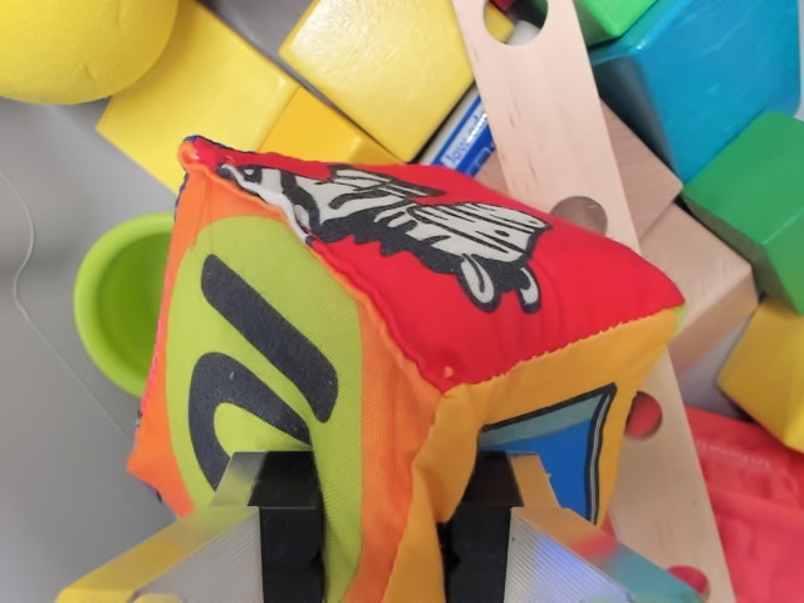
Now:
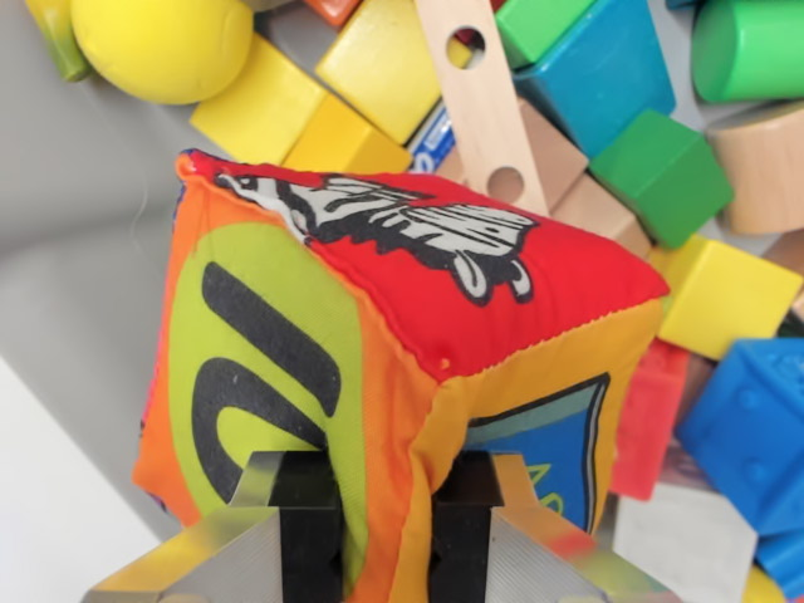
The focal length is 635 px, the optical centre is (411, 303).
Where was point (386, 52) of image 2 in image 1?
[385, 23]
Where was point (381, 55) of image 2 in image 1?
[378, 29]
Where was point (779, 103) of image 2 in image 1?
out of view
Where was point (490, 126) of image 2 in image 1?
[548, 136]
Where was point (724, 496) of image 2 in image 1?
out of view
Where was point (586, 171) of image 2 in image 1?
[676, 200]
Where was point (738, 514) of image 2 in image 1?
out of view
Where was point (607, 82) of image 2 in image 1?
[725, 68]
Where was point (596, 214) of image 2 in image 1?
[689, 261]
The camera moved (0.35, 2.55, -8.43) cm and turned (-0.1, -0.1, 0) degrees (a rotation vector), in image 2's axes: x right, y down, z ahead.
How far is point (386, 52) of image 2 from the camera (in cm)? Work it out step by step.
In image 1: (385, 23)
Lens distortion: small
Without the rotation = (385, 23) rotated by (0.1, 0.1, 0) degrees = (386, 22)
Disparity in y = 22 - 52 = -30 px
Pixels from centre = 22 - 303 = -281 px
Depth = (focal length · move down - pixels from centre · move ahead) / disparity = (635 · 2.55 - (-281) · (-8.43)) / (-30) = (1619.25 - 2368.83) / (-30) = -749.58 / (-30) = 25.0 cm
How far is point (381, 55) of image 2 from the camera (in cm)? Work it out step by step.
In image 1: (378, 29)
Lens distortion: small
Without the rotation = (378, 29) rotated by (0.1, 0.1, 0) degrees = (379, 28)
Disparity in y = 28 - 55 = -27 px
Pixels from centre = 28 - 303 = -275 px
Depth = (focal length · move down - pixels from centre · move ahead) / disparity = (635 · 2.55 - (-275) · (-8.43)) / (-27) = (1619.25 - 2318.25) / (-27) = -699 / (-27) = 25.9 cm
